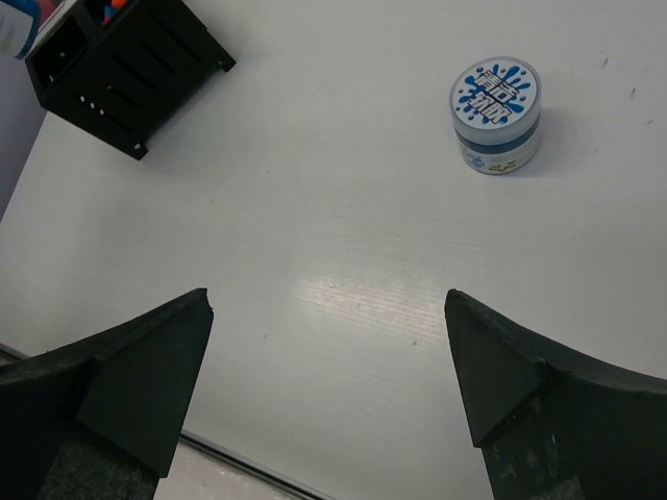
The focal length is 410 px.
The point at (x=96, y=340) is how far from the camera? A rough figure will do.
10 centimetres.
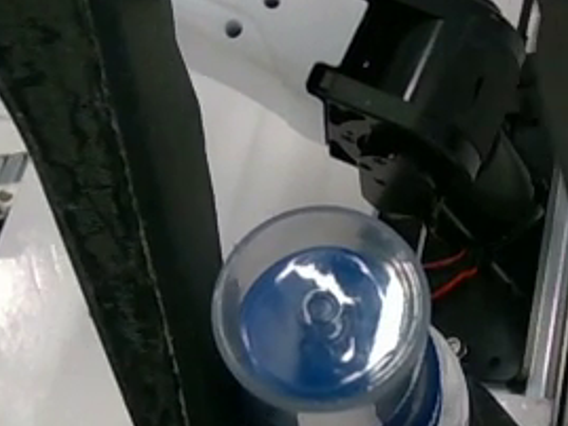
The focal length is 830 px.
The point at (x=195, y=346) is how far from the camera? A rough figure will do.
8 centimetres.
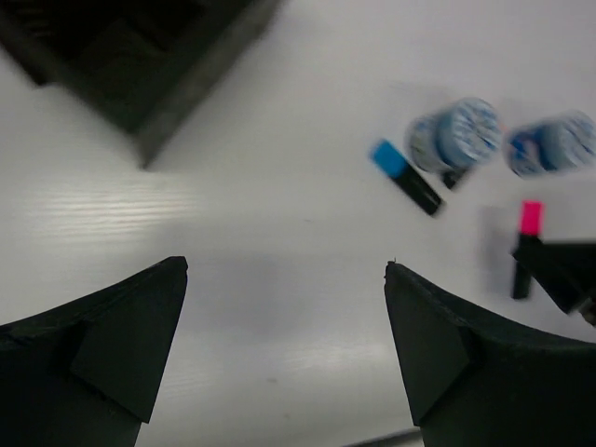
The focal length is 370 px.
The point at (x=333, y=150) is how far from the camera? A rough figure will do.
38 centimetres.
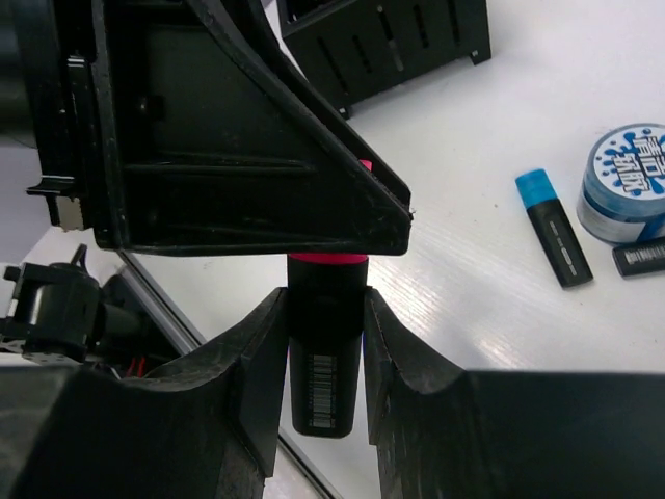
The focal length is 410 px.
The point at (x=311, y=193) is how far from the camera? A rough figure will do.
12 centimetres.
